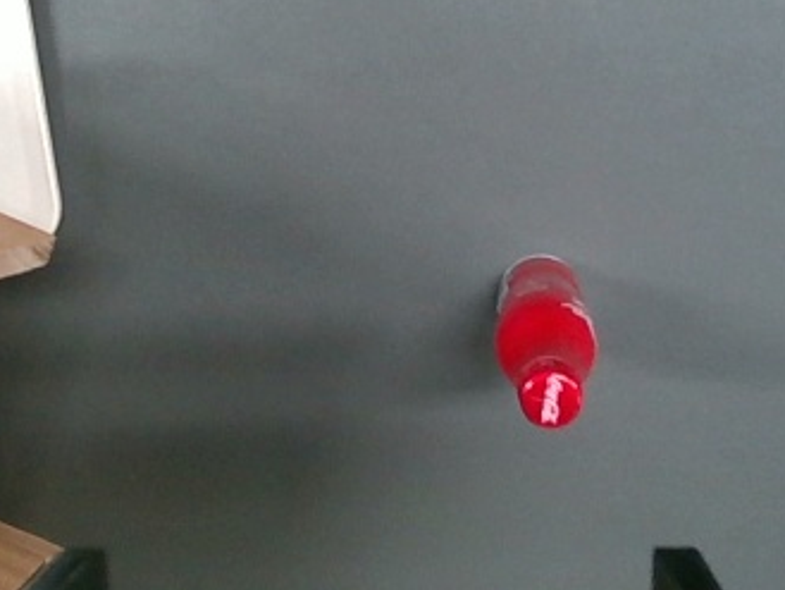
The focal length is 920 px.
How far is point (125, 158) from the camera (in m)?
0.591
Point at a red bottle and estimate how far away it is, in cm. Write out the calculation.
Position in the image: (547, 342)
Endpoints: (495, 341), (595, 341)
Size in pixels = 595 − 495 = 100 px
True size ≈ 5.0 cm
Distance = focal length × true size ÷ size in pixels = 920 × 5.0 ÷ 100 = 46.0 cm
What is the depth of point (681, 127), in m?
0.561
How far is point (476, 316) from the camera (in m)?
0.593
